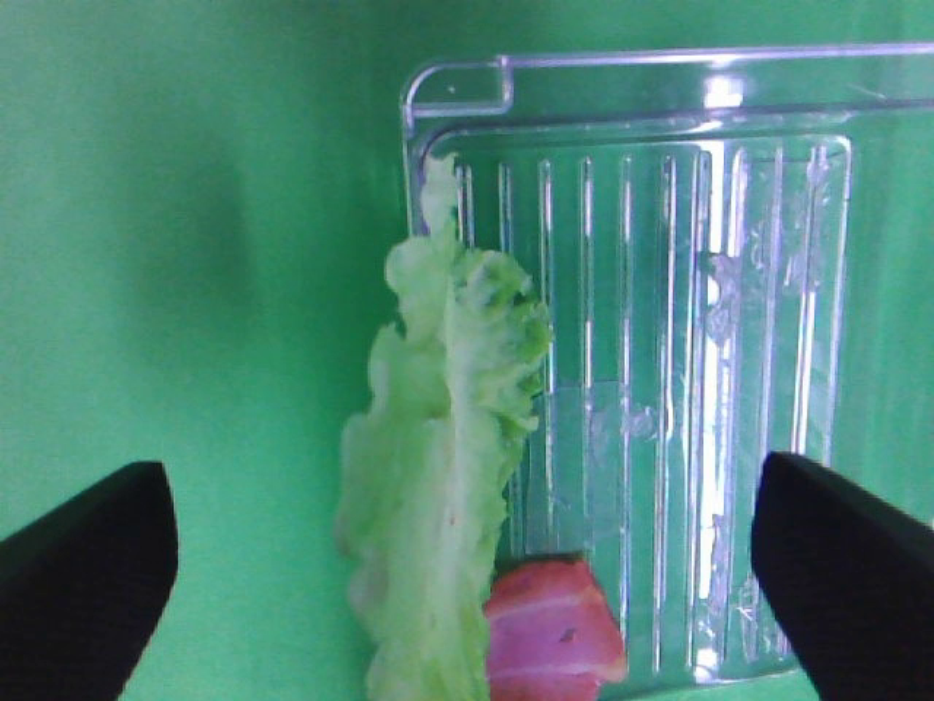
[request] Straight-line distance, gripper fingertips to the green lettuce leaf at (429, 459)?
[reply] about 0.011 meters
